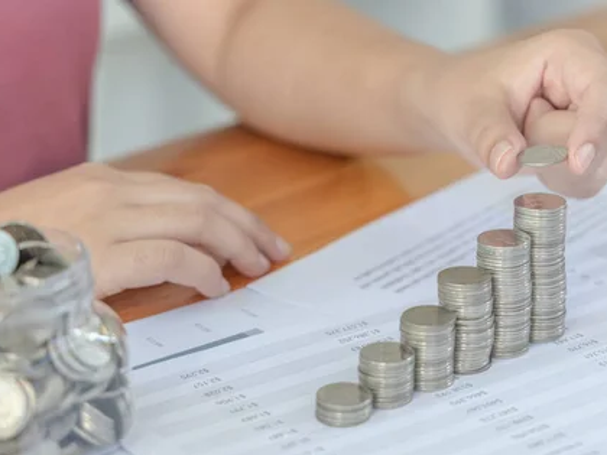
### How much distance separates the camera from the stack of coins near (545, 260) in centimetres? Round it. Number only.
75

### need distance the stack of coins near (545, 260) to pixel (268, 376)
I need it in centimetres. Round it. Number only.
12

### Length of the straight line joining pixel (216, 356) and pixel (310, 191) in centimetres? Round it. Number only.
19

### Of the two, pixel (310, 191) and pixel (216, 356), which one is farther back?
pixel (310, 191)

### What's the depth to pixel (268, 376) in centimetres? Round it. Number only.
74

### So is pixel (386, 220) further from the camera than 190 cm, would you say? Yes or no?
no

